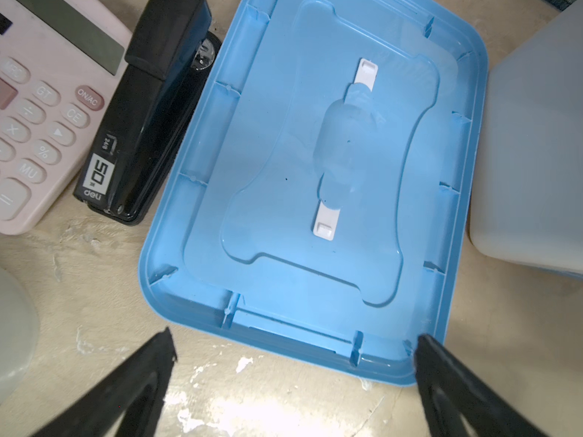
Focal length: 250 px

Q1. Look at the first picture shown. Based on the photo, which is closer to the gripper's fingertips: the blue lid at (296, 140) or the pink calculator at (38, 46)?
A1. blue lid

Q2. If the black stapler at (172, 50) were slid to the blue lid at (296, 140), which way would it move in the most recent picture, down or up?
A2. down

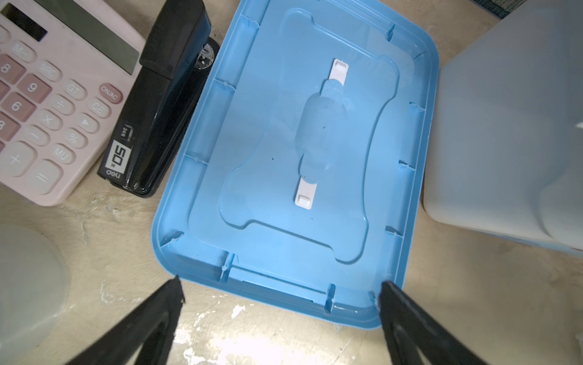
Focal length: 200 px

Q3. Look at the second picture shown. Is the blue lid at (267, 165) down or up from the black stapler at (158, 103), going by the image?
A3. down

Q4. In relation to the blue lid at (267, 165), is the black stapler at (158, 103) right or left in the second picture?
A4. left

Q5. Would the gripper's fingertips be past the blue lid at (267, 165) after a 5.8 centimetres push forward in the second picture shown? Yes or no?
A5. No.

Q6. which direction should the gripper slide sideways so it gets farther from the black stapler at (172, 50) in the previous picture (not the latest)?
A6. right

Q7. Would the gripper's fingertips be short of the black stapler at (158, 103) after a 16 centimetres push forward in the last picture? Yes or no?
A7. No.

